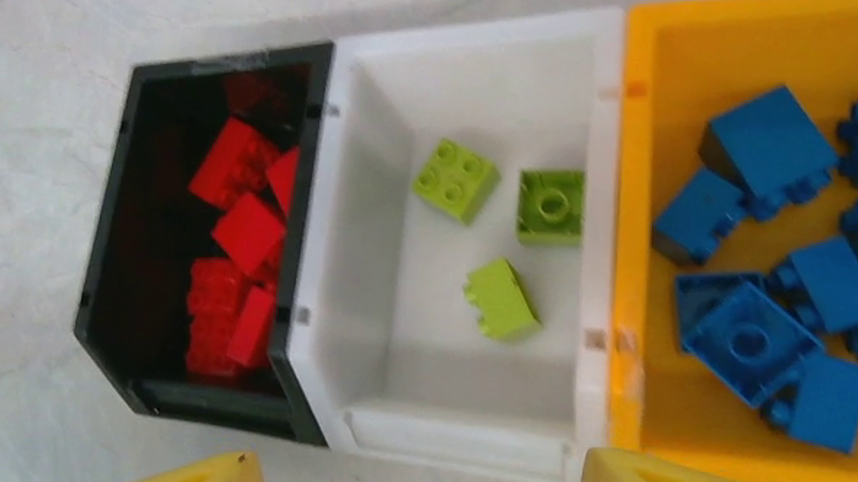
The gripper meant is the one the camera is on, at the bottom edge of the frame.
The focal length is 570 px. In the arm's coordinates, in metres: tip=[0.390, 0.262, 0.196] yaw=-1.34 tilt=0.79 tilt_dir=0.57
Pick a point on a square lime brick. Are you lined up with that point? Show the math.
Square lime brick: pixel (549, 193)
Spot straight below the gripper: (536, 446)
Error right in the picture ≈ 0.011 m
Error up in the picture ≈ 0.109 m
Picture right, in the arm's axes = (cos(yaw), sin(yaw)) = (cos(-1.34), sin(-1.34)) = (0.229, -0.973)
Picture up, in the arm's axes = (-sin(yaw), cos(yaw)) = (0.973, 0.229)
Move = error right × picture right + error up × picture up = 0.011 × (0.229, -0.973) + 0.109 × (0.973, 0.229) = (0.109, 0.014) m
New position = tip + move = (0.390, 0.262) + (0.109, 0.014) = (0.499, 0.276) m
Distance to move = √(0.109² + 0.014²) = 0.110 m
Lined up (within 0.02 m)? 0.110 ≥ 0.02, so no
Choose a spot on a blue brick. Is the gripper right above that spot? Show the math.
Blue brick: pixel (748, 341)
Spot straight below the gripper: (536, 446)
Error right in the picture ≈ 0.077 m
Error up in the picture ≈ 0.035 m
Picture right, in the arm's axes = (cos(yaw), sin(yaw)) = (cos(-1.34), sin(-1.34)) = (0.229, -0.973)
Picture up, in the arm's axes = (-sin(yaw), cos(yaw)) = (0.973, 0.229)
Move = error right × picture right + error up × picture up = 0.077 × (0.229, -0.973) + 0.035 × (0.973, 0.229) = (0.052, -0.067) m
New position = tip + move = (0.390, 0.262) + (0.052, -0.067) = (0.442, 0.195) m
Distance to move = √(0.052² + (-0.067)²) = 0.085 m
Lined up (within 0.02 m)? 0.085 ≥ 0.02, so no
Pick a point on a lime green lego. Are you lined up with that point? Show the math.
Lime green lego: pixel (458, 179)
Spot straight below the gripper: (536, 446)
Error right in the picture ≈ -0.032 m
Error up in the picture ≈ 0.125 m
Picture right, in the arm's axes = (cos(yaw), sin(yaw)) = (cos(-1.34), sin(-1.34)) = (0.229, -0.973)
Picture up, in the arm's axes = (-sin(yaw), cos(yaw)) = (0.973, 0.229)
Move = error right × picture right + error up × picture up = -0.032 × (0.229, -0.973) + 0.125 × (0.973, 0.229) = (0.114, 0.060) m
New position = tip + move = (0.390, 0.262) + (0.114, 0.060) = (0.504, 0.322) m
Distance to move = √(0.114² + 0.060²) = 0.129 m
Lined up (within 0.02 m)? 0.129 ≥ 0.02, so no
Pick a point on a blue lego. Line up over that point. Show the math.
Blue lego: pixel (764, 145)
Spot straight below the gripper: (536, 446)
Error right in the picture ≈ 0.096 m
Error up in the picture ≈ 0.113 m
Picture right, in the arm's axes = (cos(yaw), sin(yaw)) = (cos(-1.34), sin(-1.34)) = (0.229, -0.973)
Picture up, in the arm's axes = (-sin(yaw), cos(yaw)) = (0.973, 0.229)
Move = error right × picture right + error up × picture up = 0.096 × (0.229, -0.973) + 0.113 × (0.973, 0.229) = (0.132, -0.068) m
New position = tip + move = (0.390, 0.262) + (0.132, -0.068) = (0.522, 0.194) m
Distance to move = √(0.132² + (-0.068)²) = 0.148 m
Lined up before moving (within 0.02 m)? 0.148 ≥ 0.02, so no
